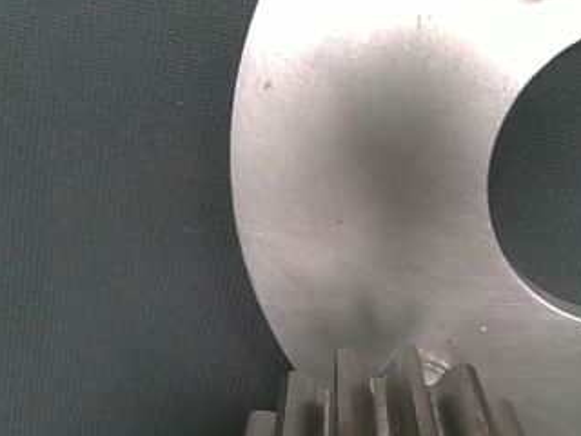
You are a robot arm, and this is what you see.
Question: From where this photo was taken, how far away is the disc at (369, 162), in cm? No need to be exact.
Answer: 12 cm or so.

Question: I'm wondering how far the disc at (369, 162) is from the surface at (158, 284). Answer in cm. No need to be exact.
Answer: ~5 cm

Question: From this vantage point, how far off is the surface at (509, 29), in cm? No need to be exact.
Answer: Around 11 cm.

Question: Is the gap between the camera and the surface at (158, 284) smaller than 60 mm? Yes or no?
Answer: no

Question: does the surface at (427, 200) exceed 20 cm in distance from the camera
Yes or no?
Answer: no

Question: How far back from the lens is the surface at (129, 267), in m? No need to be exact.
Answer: Somewhere near 0.14 m.

